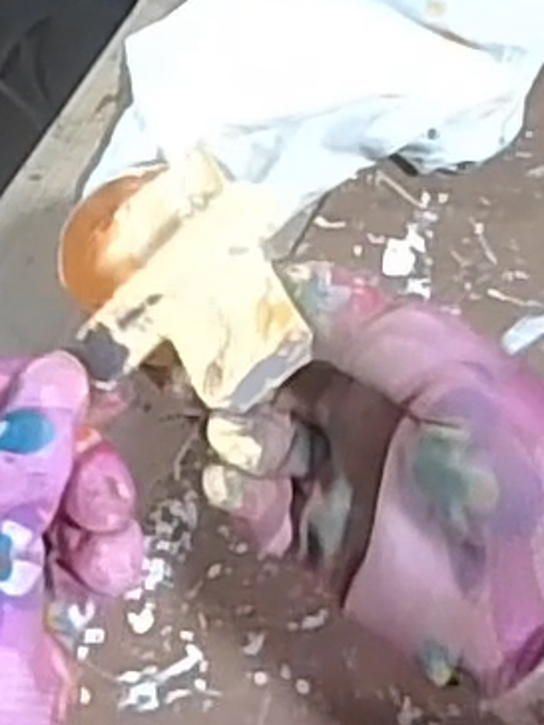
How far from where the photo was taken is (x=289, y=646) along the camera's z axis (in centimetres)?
43.1

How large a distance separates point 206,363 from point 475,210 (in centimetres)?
18.7

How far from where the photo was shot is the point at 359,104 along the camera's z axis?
465mm

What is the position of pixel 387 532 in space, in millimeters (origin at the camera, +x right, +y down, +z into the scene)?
(29, 43, 322)

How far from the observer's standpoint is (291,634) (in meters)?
0.432

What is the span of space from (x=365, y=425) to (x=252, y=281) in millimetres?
52

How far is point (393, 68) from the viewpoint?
18.37 inches

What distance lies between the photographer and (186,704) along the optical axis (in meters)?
0.425

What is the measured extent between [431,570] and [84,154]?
241 mm

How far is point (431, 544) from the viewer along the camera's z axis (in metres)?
0.310

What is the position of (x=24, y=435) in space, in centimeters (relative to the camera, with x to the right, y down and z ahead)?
(-6.6, 1.9, 32.4)

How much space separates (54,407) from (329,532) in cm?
8.3

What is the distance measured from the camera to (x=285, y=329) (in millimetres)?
313

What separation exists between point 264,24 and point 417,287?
12.0 centimetres

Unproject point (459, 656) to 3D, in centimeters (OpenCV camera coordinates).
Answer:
(4.4, 6.9, 30.8)

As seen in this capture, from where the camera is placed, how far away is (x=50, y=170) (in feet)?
1.568

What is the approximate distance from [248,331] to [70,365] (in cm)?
5.5

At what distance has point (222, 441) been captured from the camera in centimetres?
32.5
